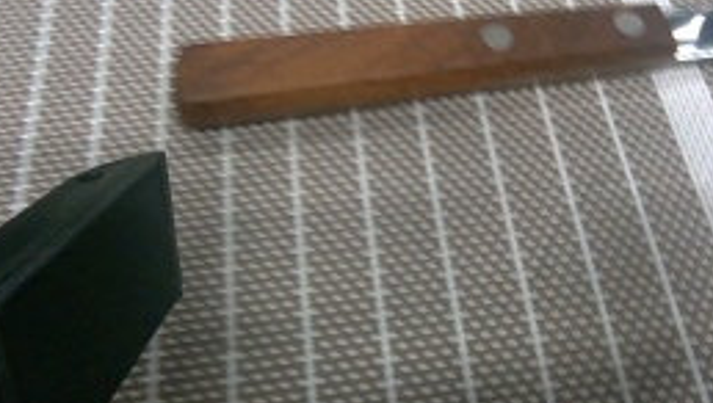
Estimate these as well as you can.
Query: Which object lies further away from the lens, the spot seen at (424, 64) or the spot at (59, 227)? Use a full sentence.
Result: Between the spot seen at (424, 64) and the spot at (59, 227), the more distant from the lens is the spot seen at (424, 64).
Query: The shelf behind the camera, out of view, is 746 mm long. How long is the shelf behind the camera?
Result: The shelf is 746 mm long.
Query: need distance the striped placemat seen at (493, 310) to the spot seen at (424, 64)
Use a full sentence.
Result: The 3D distance between the striped placemat seen at (493, 310) and the spot seen at (424, 64) comes to 4.7 cm.
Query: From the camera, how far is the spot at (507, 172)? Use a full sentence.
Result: From the lens, the spot at (507, 172) is about 11.4 cm away.
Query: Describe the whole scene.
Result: A wooden handle with two metal rivets lies across the top of a woven, grey-brown surface with white stripes. A dark, angular object, probably part of the gripper, juts in from the lower left.
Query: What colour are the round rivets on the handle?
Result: The round rivets are silver.
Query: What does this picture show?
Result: It shows a riveted wooden handle of a utensil or tool on a striped woven surface, with a dark angular piece at the left edge.
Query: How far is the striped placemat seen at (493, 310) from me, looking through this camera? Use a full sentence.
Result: Along the camera's viewing axis, the striped placemat seen at (493, 310) is 10.4 cm out.
